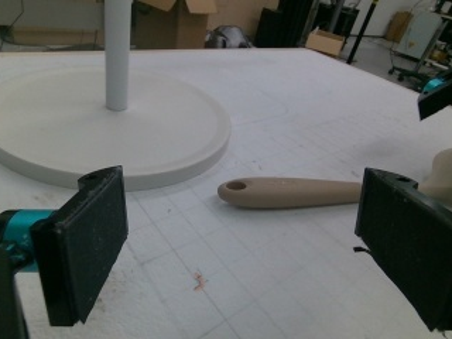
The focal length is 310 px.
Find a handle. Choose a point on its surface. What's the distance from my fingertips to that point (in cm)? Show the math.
Where the fingertips would meet: pixel (238, 189), depth ~ 11.4 cm
Handle: pixel (247, 192), depth ~ 20.4 cm
Ahead = object depth - fingertip depth = 20.4 - 11.4 = 9.0 cm
Right of the fingertips ~ 1.4 cm
Down from the fingertips ~ 0.8 cm
Distance = sqrt(ahead**2 + right**2 + down**2) = sqrt(9.0**2 + 1.4**2 + 0.8**2) = 9.1 cm
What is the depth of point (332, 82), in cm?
51.2
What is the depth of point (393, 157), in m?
0.321
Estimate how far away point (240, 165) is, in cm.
25.6
